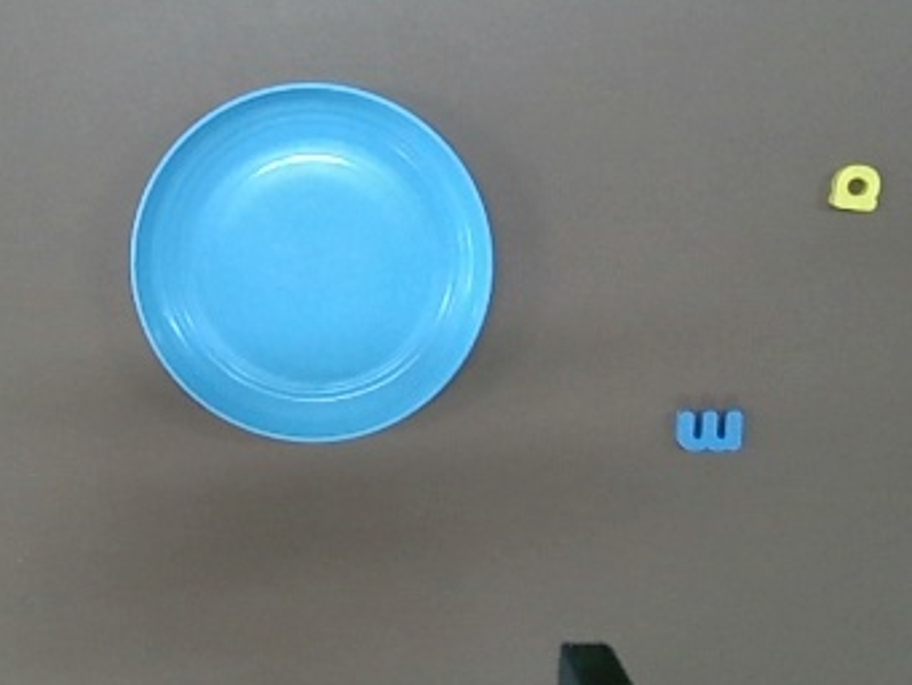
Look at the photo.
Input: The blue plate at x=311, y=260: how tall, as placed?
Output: 22 millimeters.
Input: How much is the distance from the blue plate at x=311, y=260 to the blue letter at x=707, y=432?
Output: 248 millimeters.
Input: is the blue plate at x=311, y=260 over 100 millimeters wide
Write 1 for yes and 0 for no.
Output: 1
